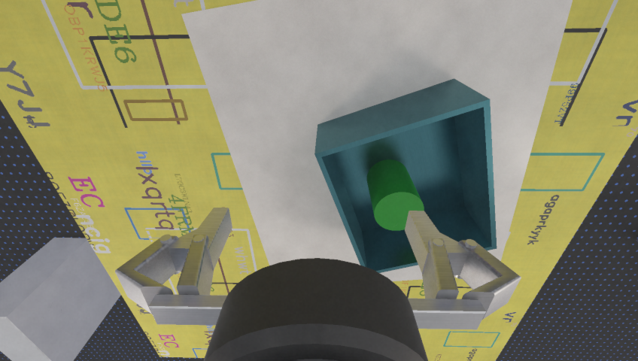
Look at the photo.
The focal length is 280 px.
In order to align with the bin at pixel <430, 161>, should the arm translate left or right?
right
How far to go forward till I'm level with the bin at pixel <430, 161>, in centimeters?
about 18.0cm
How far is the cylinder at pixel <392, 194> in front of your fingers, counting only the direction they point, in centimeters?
about 11.2cm
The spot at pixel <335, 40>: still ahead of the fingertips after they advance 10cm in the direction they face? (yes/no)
yes
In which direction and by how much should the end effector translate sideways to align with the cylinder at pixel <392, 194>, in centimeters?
7.3cm to the right
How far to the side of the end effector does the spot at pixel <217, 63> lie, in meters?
0.107m to the left
